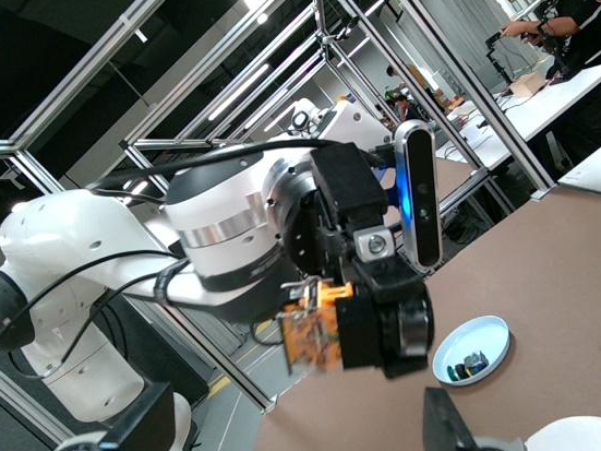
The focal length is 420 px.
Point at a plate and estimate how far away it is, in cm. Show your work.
Location: (483, 333)
Opposite edges: (442, 381), (503, 320)
Span in pixels = √((503 - 442)² + (381 - 320)²) = 86 px
True span ≈ 18.3 cm
Distance = focal length · true span / span in pixels = 420 · 18.3 / 86 = 89.4 cm
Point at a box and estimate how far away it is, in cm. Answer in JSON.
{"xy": [531, 82], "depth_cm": 257.9}
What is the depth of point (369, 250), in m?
0.237
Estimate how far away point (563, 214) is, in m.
1.094
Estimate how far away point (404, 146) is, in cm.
27.6
